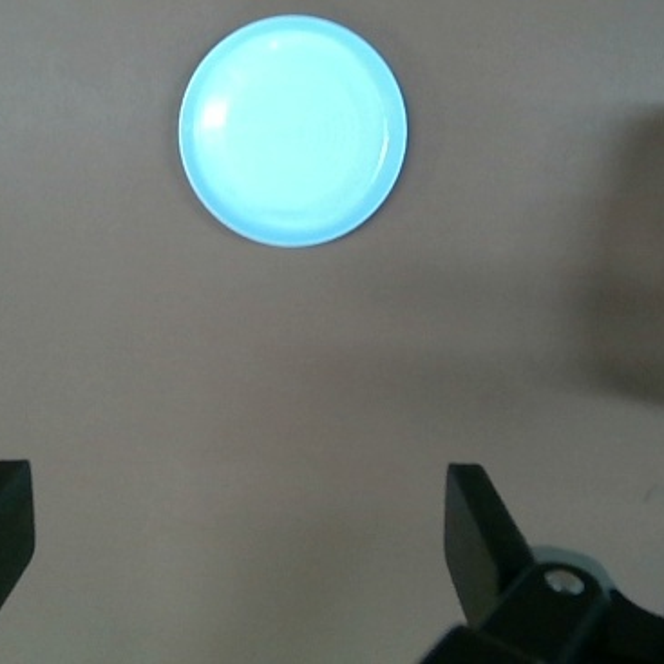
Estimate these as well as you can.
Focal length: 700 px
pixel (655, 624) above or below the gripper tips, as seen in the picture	below
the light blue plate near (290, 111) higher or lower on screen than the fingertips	higher
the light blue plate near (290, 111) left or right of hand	right
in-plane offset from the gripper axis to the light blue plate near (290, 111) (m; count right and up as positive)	[0.016, 0.129]
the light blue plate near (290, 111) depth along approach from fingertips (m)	0.429
